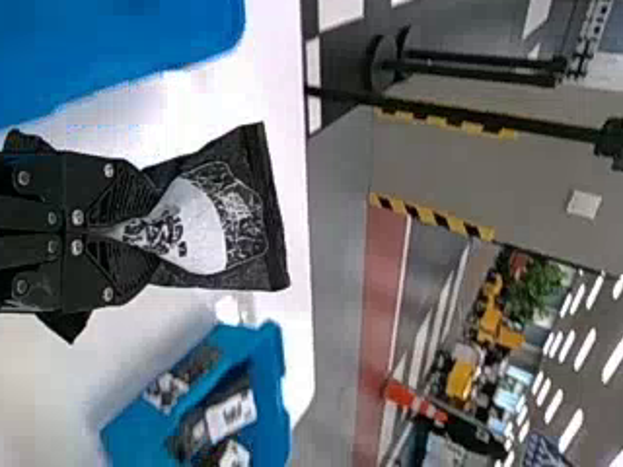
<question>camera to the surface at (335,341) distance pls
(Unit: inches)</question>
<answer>127.3 inches.</answer>
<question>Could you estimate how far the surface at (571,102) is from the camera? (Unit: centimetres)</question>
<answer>226.7 centimetres.</answer>
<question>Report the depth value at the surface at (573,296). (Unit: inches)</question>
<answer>382.3 inches.</answer>
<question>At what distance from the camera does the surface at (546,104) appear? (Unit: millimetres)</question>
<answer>2272 millimetres.</answer>
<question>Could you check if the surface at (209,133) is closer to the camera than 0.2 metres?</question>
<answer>No.</answer>
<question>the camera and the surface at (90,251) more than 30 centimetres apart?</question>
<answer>No.</answer>
